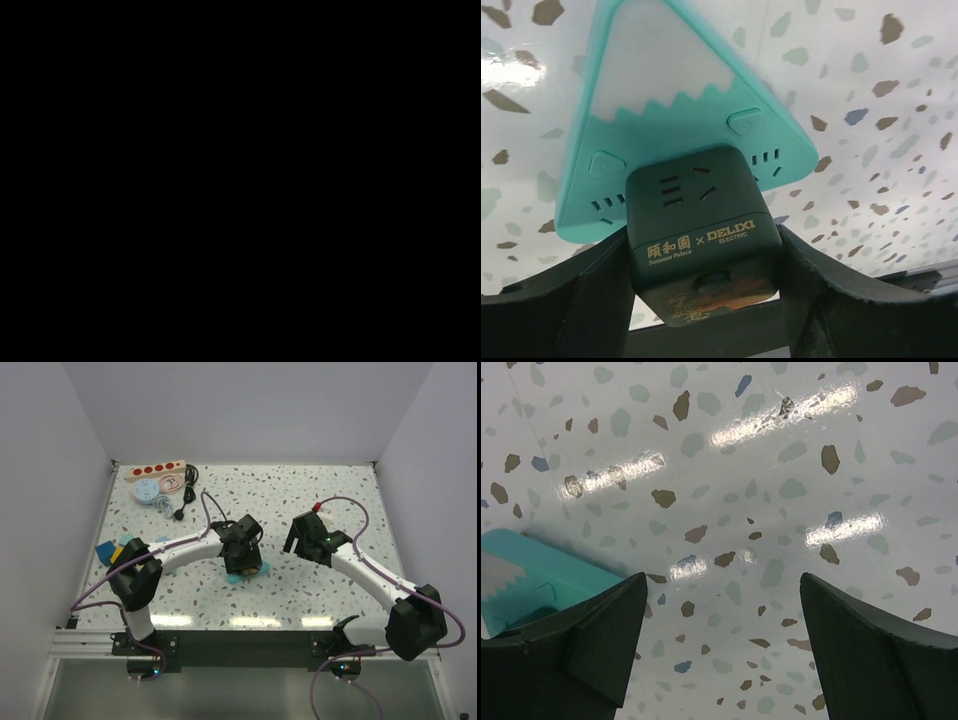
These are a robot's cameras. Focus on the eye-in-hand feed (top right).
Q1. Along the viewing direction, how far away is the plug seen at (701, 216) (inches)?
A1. 4.5 in

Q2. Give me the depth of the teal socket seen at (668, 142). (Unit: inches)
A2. 5.1 in

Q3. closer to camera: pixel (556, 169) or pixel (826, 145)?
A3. pixel (556, 169)

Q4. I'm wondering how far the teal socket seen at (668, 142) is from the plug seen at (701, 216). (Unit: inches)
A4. 1.5 in

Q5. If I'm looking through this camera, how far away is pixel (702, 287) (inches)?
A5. 4.3 in

